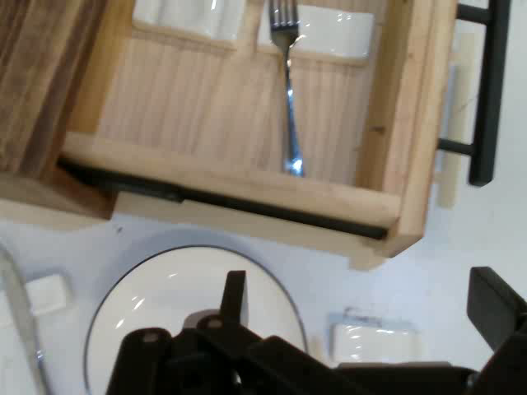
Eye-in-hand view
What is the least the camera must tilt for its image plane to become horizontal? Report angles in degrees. 16
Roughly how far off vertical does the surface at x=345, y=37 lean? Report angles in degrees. 72
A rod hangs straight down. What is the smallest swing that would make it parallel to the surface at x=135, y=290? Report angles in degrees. 39
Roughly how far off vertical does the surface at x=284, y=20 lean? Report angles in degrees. 88
